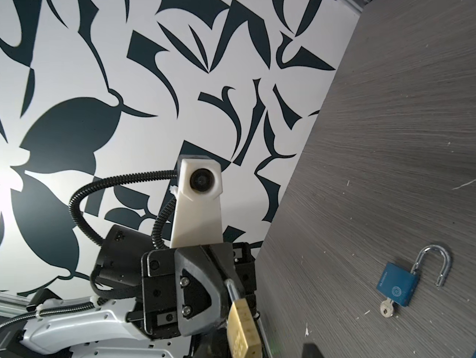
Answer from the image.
Question: Suppose you list the objects from nearest to farthest relative to the camera. Is the blue padlock near (395, 286) listed earlier than the brass padlock near (242, 335)?
Answer: No

Question: To move the blue padlock near (395, 286) toward the middle of the image, do I slide it right or left?
Answer: Left

Question: If the image is given a quarter turn clockwise, would the blue padlock near (395, 286) end up below or above the brass padlock near (242, 335)?
Answer: Below

